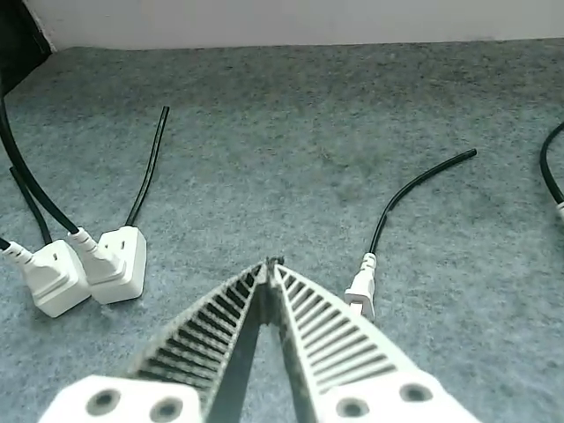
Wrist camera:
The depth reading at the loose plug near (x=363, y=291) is twenty-two centimetres.
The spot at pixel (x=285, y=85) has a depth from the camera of thirty-nine centimetres.
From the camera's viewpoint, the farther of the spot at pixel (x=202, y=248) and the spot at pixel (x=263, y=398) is the spot at pixel (x=202, y=248).
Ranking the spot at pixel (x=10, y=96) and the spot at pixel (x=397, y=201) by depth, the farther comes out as the spot at pixel (x=10, y=96).
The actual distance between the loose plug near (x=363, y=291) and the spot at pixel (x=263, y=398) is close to eight centimetres.
